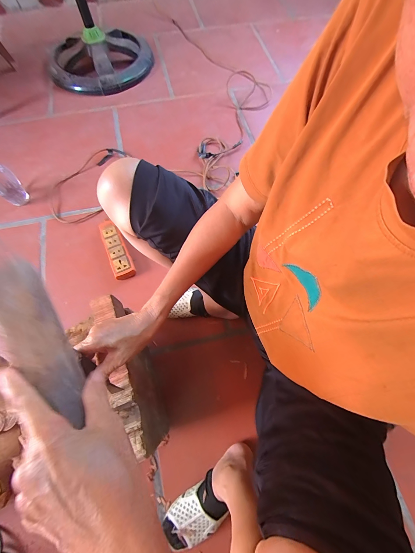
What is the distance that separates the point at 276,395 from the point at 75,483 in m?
0.284

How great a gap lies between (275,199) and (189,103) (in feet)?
3.211

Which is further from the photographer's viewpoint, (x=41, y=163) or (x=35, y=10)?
(x=35, y=10)

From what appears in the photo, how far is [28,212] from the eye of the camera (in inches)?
33.09

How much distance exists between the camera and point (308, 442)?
0.272 metres

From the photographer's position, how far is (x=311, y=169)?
0.225 m

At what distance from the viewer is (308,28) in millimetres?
1251

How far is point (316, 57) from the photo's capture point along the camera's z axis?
19.3 centimetres

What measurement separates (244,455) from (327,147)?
0.575 m

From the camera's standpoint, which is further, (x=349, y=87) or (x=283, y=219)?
(x=283, y=219)

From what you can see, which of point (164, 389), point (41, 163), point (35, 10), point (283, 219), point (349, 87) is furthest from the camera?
point (35, 10)

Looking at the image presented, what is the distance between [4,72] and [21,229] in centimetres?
96.5

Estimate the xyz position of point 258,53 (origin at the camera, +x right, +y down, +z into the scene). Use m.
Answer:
(0.250, -1.095, 1.150)

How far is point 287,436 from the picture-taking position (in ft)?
0.952

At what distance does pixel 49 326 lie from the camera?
0.237m

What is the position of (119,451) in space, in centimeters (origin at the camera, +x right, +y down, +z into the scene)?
(-6.6, 13.1, 17.5)

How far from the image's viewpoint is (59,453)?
16.1 centimetres

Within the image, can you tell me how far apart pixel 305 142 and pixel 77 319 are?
0.684 m

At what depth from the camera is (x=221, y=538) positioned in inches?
19.85

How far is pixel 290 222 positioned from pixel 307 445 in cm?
25.8

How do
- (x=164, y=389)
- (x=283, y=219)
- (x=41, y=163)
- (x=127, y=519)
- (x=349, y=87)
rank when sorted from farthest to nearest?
1. (x=41, y=163)
2. (x=164, y=389)
3. (x=283, y=219)
4. (x=349, y=87)
5. (x=127, y=519)

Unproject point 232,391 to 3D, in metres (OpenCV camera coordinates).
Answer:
(0.065, 0.295, 0.603)

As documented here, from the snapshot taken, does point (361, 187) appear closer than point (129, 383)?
Yes
